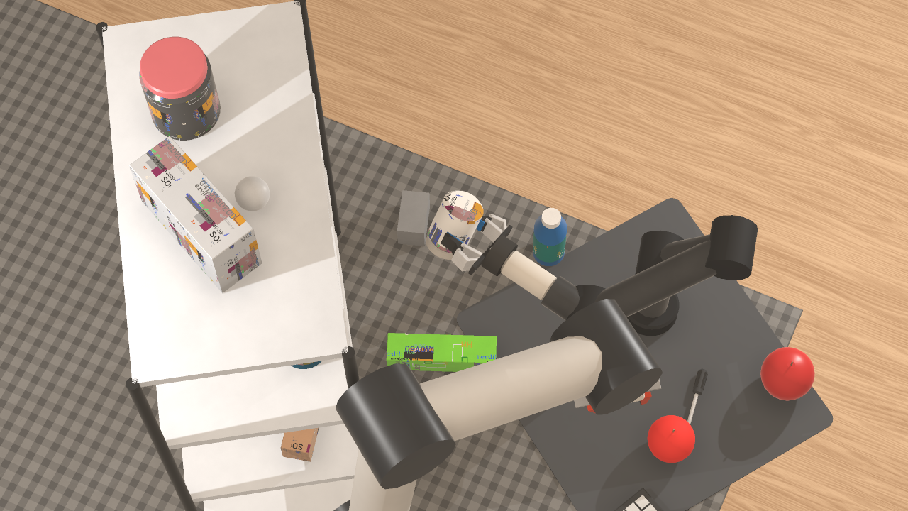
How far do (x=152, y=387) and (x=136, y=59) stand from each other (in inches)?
28.43

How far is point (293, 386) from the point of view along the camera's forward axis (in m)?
2.452

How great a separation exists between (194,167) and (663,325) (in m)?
0.989

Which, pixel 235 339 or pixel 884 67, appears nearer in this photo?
pixel 235 339

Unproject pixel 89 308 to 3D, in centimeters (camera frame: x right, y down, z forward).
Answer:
(-58.4, 8.5, 301.2)

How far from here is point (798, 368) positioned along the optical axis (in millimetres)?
2872

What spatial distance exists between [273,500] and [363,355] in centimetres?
27.7

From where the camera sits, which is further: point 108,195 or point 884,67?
point 884,67

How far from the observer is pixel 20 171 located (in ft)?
10.231

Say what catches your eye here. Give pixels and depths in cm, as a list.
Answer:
- screwdriver [697,389]: 292.2 cm
- box [440,350]: 292.6 cm

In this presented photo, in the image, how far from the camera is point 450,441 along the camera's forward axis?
225.2cm

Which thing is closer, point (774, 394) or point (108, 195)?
point (774, 394)

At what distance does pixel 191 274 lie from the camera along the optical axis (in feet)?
7.455

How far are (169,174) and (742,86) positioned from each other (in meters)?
2.051

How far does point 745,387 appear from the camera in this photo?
9.643 feet

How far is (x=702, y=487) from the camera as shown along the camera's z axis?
9.423 ft

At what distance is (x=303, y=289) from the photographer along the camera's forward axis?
7.422ft

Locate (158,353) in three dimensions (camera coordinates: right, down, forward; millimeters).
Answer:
(-351, 116, 2230)
